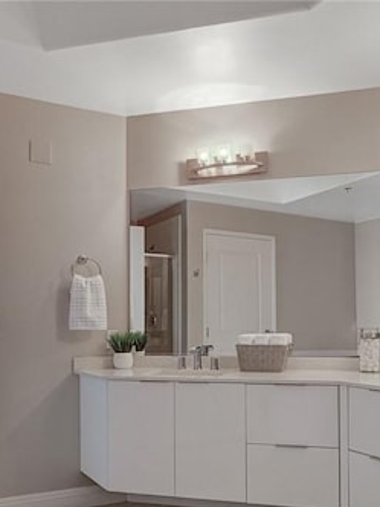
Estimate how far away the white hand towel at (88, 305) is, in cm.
319.7
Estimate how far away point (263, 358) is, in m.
3.09
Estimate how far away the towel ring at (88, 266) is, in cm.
330.2
